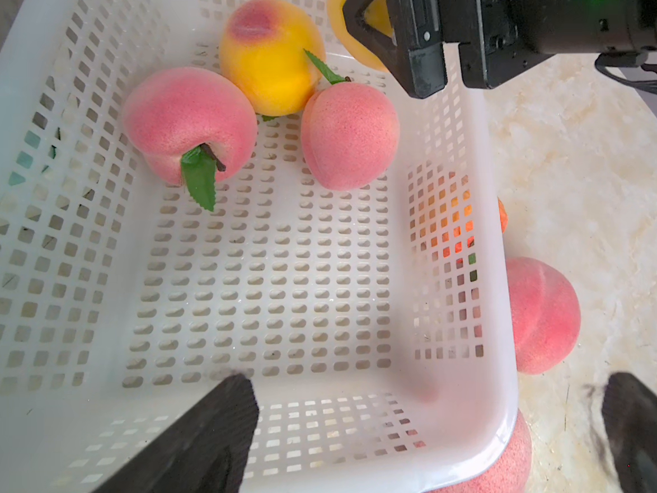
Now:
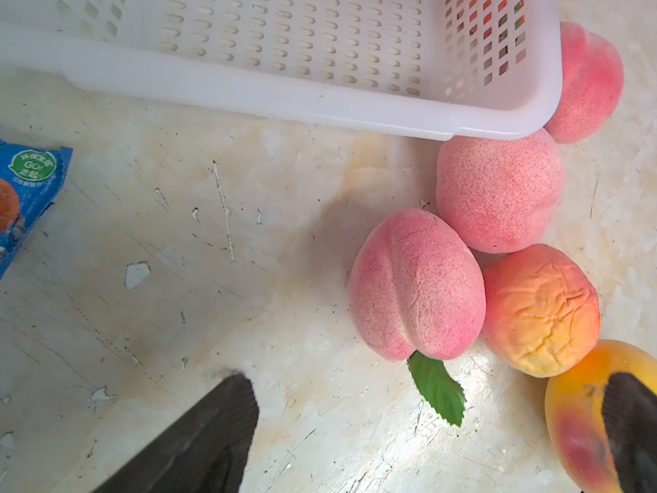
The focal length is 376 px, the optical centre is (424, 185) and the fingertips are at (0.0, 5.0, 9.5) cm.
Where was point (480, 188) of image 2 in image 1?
out of view
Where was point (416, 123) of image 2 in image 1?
out of view
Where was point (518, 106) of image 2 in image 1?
[477, 434]
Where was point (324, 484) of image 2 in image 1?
out of view
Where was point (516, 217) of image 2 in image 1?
out of view
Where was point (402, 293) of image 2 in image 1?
out of view
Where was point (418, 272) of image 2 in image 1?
out of view
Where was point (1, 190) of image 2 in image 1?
out of view
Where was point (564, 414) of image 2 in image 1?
out of view
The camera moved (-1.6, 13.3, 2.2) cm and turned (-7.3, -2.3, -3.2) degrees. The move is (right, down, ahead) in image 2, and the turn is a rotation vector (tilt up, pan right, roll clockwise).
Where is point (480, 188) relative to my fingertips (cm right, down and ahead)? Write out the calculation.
Match in image 1: out of view, so can't triangulate
Depth ~ 20.8 cm
Right of the camera = (x - centre x) * depth / focal length = (480 - 424) * 20.8 / 376 = 3.1 cm
Down from the camera = (y - centre y) * depth / focal length = (188 - 185) * 20.8 / 376 = 0.2 cm
Offset = (right, down, depth) - fingertips = (3.1, 0.2, 20.8) - (0.0, 5.0, 9.5) = (3.1, -4.8, 11.3) cm
Between the fingers? no
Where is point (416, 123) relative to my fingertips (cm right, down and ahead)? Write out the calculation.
Match in image 1: out of view, so can't triangulate
Depth ~ 16.1 cm
Right of the camera ~ -0.3 cm
Down from the camera ~ -2.5 cm
Offset = (right, down, depth) - fingertips = (-0.3, -2.5, 16.1) - (0.0, 5.0, 9.5) = (-0.3, -7.5, 6.6) cm
Between the fingers? no
